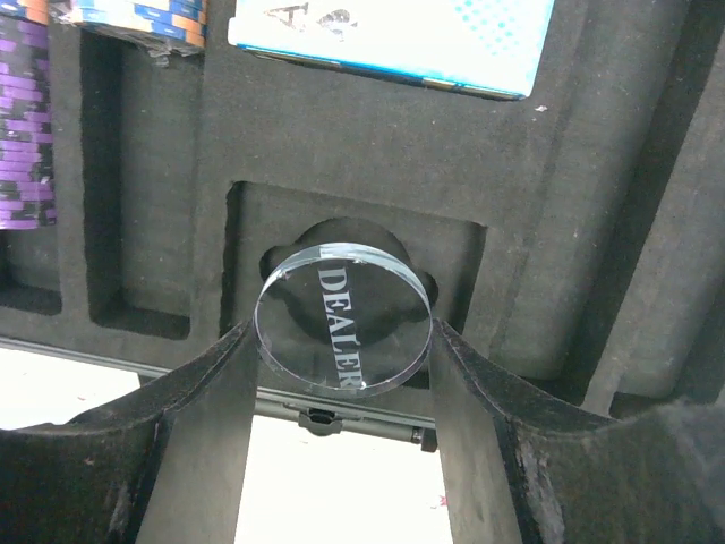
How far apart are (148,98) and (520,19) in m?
0.131

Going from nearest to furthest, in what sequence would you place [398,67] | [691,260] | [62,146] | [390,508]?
[398,67] → [62,146] → [691,260] → [390,508]

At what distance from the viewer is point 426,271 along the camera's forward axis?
0.561ft

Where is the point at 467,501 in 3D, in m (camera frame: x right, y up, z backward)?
(0.021, -0.046, -0.090)

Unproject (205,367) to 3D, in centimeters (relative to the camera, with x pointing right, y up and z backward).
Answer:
(-3.7, -2.1, -10.1)

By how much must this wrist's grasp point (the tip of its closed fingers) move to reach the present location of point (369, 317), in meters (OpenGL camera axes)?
(0.007, 0.006, 0.013)

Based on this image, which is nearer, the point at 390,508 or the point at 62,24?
the point at 62,24

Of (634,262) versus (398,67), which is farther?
(634,262)

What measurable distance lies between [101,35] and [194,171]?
5.2 cm

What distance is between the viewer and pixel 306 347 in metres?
0.141

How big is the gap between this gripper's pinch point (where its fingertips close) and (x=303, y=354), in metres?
0.017

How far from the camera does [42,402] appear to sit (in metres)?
0.262

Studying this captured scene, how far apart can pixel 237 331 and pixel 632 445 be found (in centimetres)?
11.1

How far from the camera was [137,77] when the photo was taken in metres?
0.162

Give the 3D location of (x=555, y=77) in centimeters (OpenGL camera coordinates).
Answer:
(5.9, 6.2, -13.7)

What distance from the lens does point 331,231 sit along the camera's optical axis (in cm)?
16.7

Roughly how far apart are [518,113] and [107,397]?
26.3 cm

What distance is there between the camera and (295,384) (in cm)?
14.8

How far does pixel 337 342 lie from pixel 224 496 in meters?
0.054

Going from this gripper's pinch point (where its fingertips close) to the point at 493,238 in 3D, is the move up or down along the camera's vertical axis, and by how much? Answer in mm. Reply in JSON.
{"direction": "up", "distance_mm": 32}

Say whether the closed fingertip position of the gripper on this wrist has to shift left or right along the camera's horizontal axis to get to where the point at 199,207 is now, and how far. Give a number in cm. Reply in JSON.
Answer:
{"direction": "left", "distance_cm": 5.3}

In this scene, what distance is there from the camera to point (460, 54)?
129 millimetres

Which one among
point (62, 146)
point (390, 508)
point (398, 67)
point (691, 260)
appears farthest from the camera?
point (390, 508)

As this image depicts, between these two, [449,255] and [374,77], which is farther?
[449,255]

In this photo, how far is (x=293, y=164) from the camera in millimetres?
150

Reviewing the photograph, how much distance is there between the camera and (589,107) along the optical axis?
15.9 centimetres

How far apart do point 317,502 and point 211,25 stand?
26.1 centimetres
